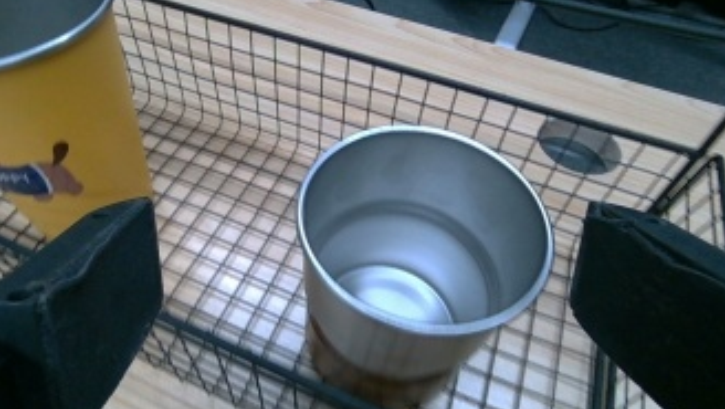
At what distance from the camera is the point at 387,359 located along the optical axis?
0.143m

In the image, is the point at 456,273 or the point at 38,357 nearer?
the point at 38,357

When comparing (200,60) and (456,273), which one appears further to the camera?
(200,60)

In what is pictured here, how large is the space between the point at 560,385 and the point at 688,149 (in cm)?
10.9

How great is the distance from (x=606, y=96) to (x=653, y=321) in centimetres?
30.6

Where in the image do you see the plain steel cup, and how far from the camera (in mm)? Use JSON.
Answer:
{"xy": [425, 257], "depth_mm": 217}

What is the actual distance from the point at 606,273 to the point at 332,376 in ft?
0.394

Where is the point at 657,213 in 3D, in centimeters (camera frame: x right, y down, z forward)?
(13.0, 0.4, 22.2)

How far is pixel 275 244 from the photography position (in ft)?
0.780

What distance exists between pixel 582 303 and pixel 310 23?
33.1cm

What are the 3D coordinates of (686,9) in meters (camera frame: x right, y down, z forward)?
(1.088, -0.657, 1.705)

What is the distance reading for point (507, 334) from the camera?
0.221m

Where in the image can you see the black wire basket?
(222, 140)

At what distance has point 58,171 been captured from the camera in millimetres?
178

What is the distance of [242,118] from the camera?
11.62 inches

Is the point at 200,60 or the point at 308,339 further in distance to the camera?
the point at 200,60

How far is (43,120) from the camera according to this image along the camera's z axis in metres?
0.159

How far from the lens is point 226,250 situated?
9.16 inches

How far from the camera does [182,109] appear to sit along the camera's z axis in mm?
297
